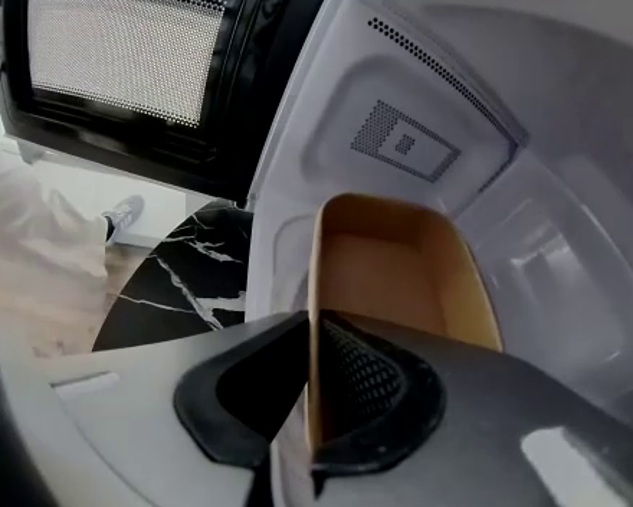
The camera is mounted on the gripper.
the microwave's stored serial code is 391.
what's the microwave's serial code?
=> 391
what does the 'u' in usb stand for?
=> universal
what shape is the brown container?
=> it's roughly rectangular with rounded corners.
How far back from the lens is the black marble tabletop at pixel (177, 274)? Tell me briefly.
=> Looks like 0.177 m.
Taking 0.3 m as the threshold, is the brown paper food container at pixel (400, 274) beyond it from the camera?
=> No.
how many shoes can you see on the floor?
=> there's just one shoe in view.
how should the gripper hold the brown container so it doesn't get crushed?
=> pinch it gently by one side wall and don't squeeze too hard.
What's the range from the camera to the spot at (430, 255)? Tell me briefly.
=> Estimated at 0.161 m.
